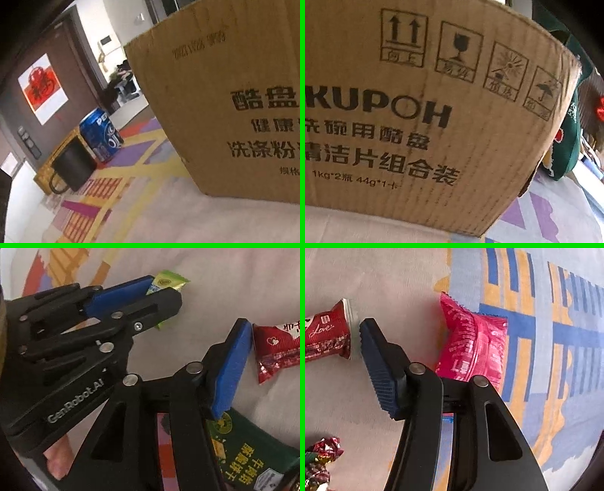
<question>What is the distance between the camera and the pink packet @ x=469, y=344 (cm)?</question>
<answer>8.5 cm</answer>
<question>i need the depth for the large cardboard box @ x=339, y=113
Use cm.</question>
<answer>9.0 cm</answer>
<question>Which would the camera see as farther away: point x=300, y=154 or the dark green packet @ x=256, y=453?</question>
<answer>point x=300, y=154</answer>
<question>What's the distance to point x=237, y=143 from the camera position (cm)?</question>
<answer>12.1 cm</answer>
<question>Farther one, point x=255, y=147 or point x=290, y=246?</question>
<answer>point x=290, y=246</answer>
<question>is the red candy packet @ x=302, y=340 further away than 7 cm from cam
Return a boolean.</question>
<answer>true</answer>
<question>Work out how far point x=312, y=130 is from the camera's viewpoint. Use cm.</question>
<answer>10.3 cm</answer>
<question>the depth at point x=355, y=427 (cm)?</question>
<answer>9.9 cm</answer>
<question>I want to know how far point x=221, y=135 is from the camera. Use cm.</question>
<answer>11.7 cm</answer>
